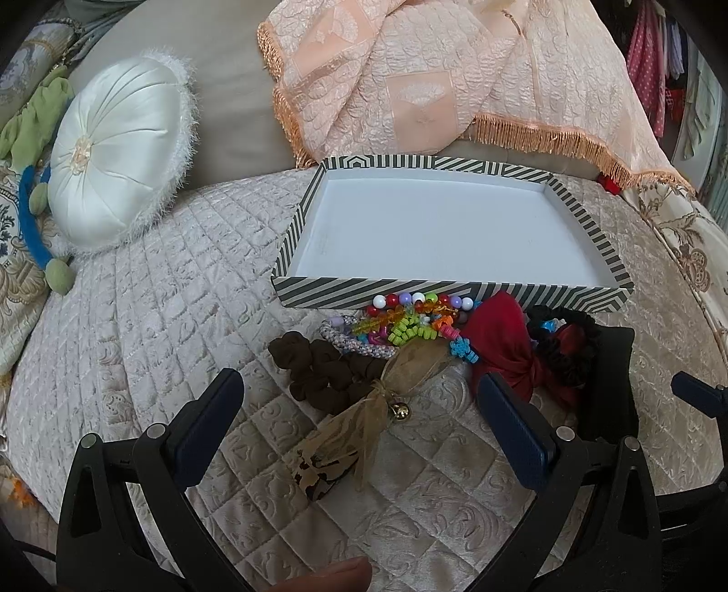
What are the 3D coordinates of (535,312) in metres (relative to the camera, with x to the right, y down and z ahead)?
(0.124, 0.010, 0.171)

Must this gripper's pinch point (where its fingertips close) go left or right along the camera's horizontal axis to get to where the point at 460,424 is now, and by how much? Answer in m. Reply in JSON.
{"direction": "right", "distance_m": 0.063}

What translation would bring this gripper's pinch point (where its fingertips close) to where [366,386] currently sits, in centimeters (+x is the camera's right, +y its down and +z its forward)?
(0.3, 1.8, 3.1)

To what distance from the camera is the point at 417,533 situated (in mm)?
113

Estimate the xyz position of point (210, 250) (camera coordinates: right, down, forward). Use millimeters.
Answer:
(-179, -58, 298)

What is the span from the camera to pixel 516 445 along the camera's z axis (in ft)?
0.233

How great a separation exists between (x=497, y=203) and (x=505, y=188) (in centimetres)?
5.5

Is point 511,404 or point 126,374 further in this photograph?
point 126,374

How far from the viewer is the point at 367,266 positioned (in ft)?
0.821

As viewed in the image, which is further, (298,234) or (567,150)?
(567,150)

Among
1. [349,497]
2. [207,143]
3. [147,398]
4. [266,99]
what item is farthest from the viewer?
[207,143]

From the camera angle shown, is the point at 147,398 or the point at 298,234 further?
the point at 298,234

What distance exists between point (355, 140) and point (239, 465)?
42.9 cm

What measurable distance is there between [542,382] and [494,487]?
7.5 cm

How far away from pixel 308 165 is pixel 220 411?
42.7cm

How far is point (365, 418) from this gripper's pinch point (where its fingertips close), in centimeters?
2.8

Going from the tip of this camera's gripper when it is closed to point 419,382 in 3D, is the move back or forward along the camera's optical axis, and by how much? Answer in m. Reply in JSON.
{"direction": "forward", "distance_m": 0.023}

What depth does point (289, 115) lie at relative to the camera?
0.357m

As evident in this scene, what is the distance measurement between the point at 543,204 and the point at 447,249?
201 millimetres

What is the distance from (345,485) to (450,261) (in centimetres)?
20.3

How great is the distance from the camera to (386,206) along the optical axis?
313 millimetres

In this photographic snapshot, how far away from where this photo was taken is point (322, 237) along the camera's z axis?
0.929 feet

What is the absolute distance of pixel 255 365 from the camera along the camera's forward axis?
196mm

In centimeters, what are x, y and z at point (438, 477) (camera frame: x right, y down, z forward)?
(4.5, 10.4, 13.5)

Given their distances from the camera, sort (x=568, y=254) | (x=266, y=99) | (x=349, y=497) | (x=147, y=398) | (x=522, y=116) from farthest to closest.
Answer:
(x=266, y=99)
(x=522, y=116)
(x=568, y=254)
(x=147, y=398)
(x=349, y=497)

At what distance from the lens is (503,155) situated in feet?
1.313

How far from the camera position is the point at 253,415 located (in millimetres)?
169
